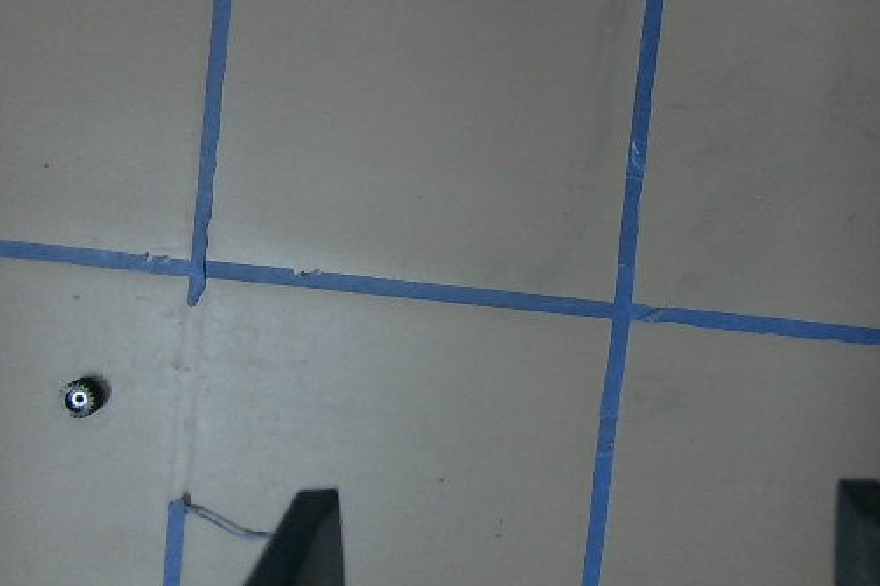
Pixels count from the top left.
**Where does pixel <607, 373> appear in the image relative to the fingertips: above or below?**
In the image, pixel <607, 373> is above the fingertips.

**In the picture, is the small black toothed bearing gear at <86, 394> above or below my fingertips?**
In the picture, the small black toothed bearing gear at <86, 394> is above the fingertips.

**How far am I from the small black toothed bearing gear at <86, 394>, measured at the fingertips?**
I estimate 41.0 centimetres.

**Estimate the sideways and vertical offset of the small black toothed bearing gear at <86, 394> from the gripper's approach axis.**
It's 26.6 centimetres to the left and 8.3 centimetres down.

